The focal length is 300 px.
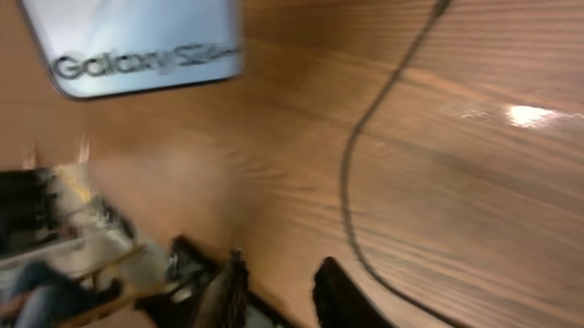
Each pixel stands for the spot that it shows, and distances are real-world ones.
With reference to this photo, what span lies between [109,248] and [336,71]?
9.556ft

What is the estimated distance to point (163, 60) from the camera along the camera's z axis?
0.394 feet

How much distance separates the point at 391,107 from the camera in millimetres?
316

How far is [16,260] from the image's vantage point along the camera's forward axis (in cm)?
254.0

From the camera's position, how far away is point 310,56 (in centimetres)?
36.3

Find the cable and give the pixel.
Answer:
(345, 174)

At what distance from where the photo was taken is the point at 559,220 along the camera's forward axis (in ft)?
0.820

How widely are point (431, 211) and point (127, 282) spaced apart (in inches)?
87.88

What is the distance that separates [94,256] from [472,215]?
3.336m

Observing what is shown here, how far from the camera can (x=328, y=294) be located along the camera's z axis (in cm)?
8.4

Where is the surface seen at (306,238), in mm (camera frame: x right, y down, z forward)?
(23, 102, 399)

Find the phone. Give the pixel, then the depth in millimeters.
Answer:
[138,41], 114 millimeters

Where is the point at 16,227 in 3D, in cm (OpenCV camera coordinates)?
(-275.8, 65.4, 297.0)

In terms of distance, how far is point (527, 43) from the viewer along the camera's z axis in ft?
0.815

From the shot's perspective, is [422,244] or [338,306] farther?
[422,244]

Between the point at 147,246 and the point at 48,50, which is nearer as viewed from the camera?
the point at 48,50

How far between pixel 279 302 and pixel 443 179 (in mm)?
292

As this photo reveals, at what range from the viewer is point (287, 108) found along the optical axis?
39.1 centimetres

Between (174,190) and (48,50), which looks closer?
(48,50)
